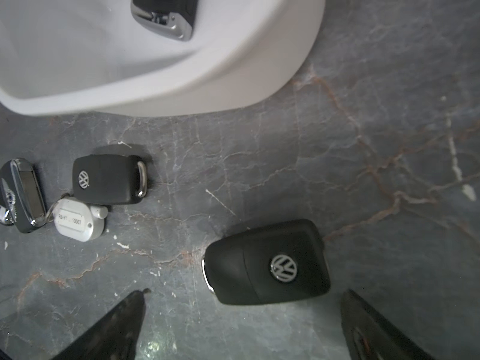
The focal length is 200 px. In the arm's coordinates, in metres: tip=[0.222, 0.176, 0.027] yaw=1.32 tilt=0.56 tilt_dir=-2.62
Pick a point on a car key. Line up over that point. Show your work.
Car key: at (268, 265)
Going straight down, the gripper lands at: (249, 286)
Offset right in the picture ≈ 0.010 m
Offset up in the picture ≈ 0.013 m
Picture right, in the arm's axes = (cos(yaw), sin(yaw)) = (cos(1.32), sin(1.32)) = (0.248, 0.969)
Picture up, in the arm's axes = (-sin(yaw), cos(yaw)) = (-0.969, 0.248)
Move = offset right × picture right + offset up × picture up = 0.010 × (0.248, 0.969) + 0.013 × (-0.969, 0.248) = (-0.010, 0.013) m
Goal = tip + move = (0.222, 0.176) + (-0.010, 0.013) = (0.212, 0.189) m
Distance to move = √((-0.010)² + 0.013²) = 0.016 m
Lined up already (within 0.02 m)? 0.016 < 0.02, so yes
